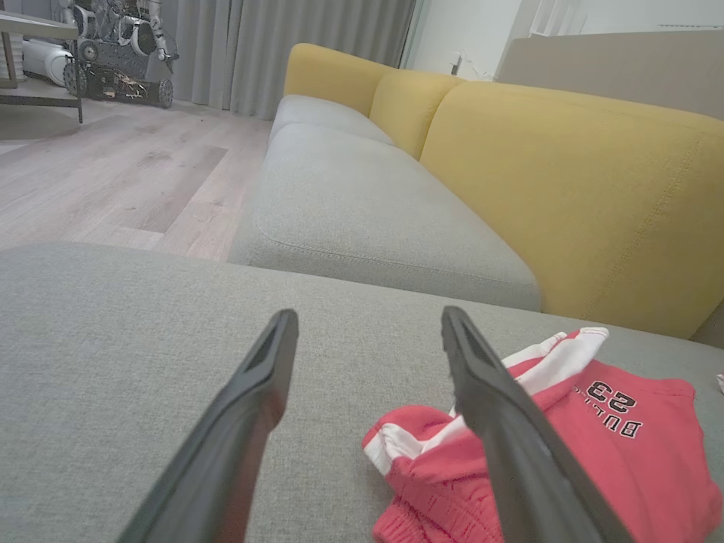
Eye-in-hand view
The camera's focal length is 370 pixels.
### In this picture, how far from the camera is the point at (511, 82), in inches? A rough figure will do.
approx. 63 in

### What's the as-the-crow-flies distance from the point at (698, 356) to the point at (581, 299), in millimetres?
approx. 201 mm

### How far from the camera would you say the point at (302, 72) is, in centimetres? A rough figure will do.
approx. 261 cm

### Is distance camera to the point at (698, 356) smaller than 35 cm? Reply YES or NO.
NO

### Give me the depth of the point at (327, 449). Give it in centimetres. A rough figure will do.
approx. 22 cm

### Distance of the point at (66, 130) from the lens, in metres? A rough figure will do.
approx. 1.80 m

